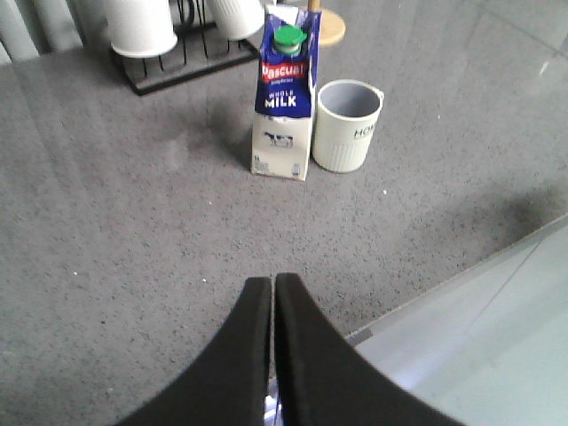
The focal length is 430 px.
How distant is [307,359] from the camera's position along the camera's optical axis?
0.074 meters

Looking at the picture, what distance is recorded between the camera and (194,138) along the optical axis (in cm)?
63.4

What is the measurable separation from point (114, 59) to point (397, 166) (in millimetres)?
501

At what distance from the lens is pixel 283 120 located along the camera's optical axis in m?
0.507

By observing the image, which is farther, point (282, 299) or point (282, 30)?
point (282, 30)

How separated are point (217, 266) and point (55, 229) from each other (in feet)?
0.651

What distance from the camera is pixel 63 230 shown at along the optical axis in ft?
1.690

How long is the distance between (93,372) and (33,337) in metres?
0.074

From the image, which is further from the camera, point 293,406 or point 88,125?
point 88,125

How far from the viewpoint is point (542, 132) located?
658 millimetres

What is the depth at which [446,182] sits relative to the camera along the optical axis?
1.934 feet

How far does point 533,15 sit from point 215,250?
833mm

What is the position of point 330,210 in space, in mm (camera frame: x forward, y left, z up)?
(557, -59, -22)

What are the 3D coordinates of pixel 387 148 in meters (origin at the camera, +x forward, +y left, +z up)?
(0.633, -0.150, 0.065)

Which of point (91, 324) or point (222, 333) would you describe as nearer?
point (222, 333)

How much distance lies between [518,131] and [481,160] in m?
0.096

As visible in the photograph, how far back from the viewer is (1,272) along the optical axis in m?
0.476

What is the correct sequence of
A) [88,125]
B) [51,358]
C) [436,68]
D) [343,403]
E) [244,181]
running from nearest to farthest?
[343,403] < [51,358] < [244,181] < [88,125] < [436,68]

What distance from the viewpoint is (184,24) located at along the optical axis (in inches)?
27.39

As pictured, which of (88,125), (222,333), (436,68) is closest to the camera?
(222,333)

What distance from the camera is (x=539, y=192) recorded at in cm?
57.6

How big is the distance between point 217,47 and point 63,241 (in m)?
0.438

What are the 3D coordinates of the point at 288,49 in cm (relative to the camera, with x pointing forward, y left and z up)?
(45.6, -0.5, 15.1)
